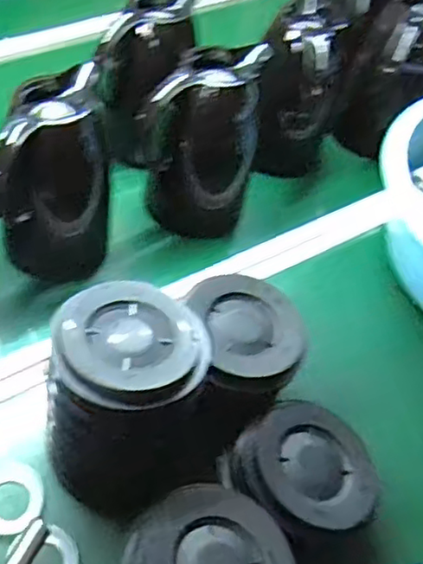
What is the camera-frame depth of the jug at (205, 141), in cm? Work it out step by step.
Edges: (213, 46), (183, 237)
Real size across the line of sight ≈ 22.5 cm
Size in pixels = √((213 - 183)² + (237 - 46)²) = 193 px
Focal length ≈ 640 px
Depth = focal length × real size / size in pixels = 640 × 22.5 / 193 = 74.6 cm
